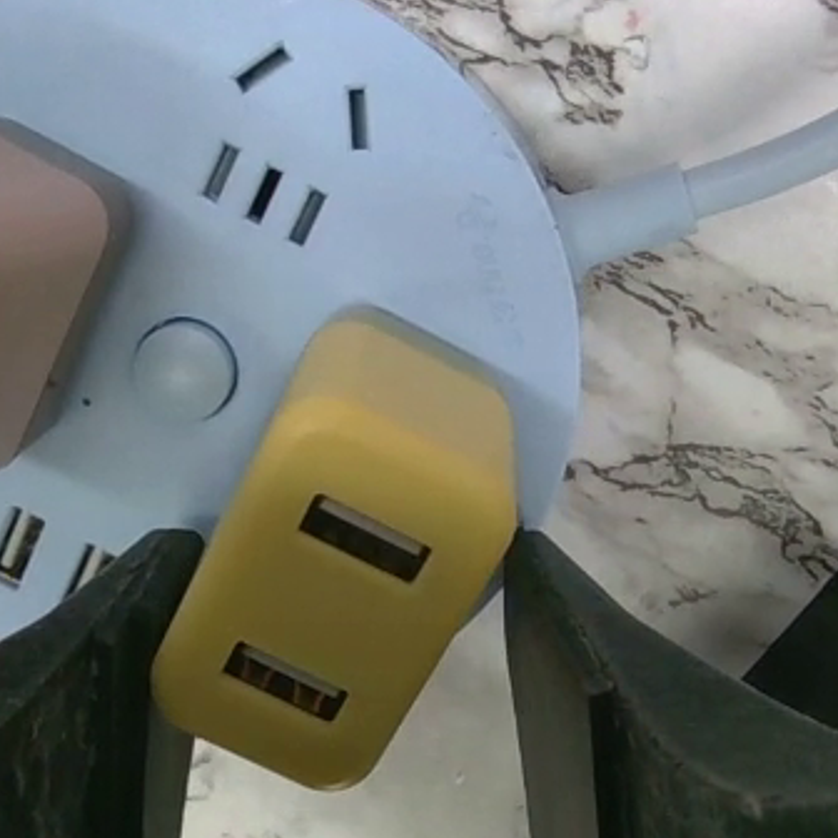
| distance from the round blue socket hub at (x=327, y=173) to the yellow plug at (x=365, y=529) | 5.1 centimetres. |
| proximity winner the yellow plug at (x=365, y=529) vs the round blue socket hub | The yellow plug. |
| gripper opening for the yellow plug at (x=365, y=529) | 2.6 centimetres. |
| longest side of the yellow plug at (x=365, y=529) | 5.2 centimetres. |
